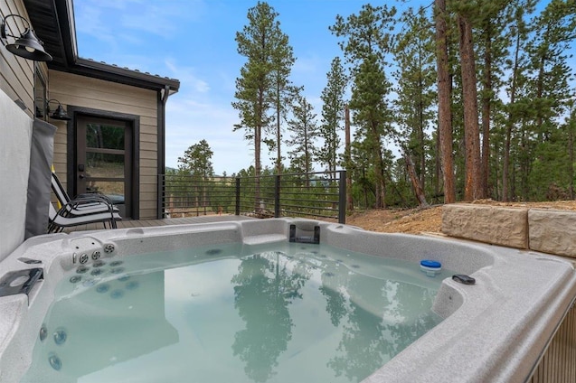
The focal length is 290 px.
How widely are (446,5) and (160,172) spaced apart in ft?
19.3

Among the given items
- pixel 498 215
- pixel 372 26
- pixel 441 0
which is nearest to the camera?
pixel 498 215

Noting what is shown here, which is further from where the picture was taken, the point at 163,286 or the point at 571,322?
the point at 163,286

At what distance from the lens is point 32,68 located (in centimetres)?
318

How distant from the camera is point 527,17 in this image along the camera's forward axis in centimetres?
846

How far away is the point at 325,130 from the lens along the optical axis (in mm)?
14396

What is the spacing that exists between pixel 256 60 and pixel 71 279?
955 centimetres

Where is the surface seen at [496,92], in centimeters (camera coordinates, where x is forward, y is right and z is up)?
(956, 684, 324)

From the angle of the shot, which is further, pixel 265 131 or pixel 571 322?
pixel 265 131

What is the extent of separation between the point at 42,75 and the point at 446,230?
5.05 metres

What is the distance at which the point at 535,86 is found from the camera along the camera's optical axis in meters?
9.66

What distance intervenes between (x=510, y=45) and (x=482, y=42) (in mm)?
1012

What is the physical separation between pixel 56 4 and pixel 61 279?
8.49 feet

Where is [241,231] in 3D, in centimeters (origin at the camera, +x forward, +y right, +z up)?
(364, -57, -50)

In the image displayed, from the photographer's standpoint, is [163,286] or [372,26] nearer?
[163,286]

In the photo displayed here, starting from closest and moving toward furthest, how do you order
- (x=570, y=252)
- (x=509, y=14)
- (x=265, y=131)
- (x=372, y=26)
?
(x=570, y=252) < (x=509, y=14) < (x=372, y=26) < (x=265, y=131)

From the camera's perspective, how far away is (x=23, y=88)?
111 inches

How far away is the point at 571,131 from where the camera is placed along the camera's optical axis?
1015cm

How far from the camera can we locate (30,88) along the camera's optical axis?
310 centimetres

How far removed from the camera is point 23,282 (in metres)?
1.45

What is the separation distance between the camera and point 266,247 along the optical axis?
11.6ft

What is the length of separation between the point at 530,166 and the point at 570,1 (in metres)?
8.35

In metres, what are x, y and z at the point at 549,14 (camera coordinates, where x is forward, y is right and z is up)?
(8.42, 7.54, 5.13)
